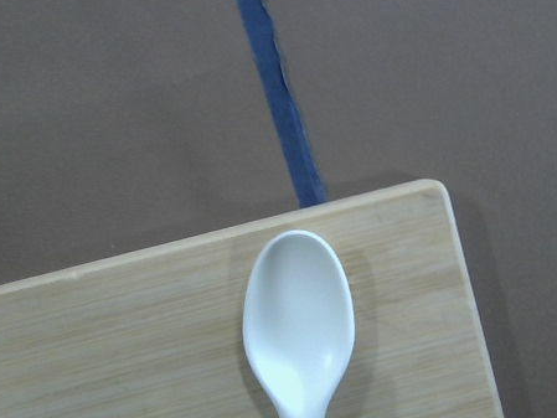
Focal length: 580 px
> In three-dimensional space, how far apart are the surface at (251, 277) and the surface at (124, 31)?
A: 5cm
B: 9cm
B: 9cm
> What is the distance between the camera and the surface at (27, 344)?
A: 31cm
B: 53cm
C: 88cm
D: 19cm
D: 19cm
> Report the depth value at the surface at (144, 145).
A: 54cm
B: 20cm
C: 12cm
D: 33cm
B: 20cm
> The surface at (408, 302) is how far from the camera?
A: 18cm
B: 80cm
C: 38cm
A: 18cm
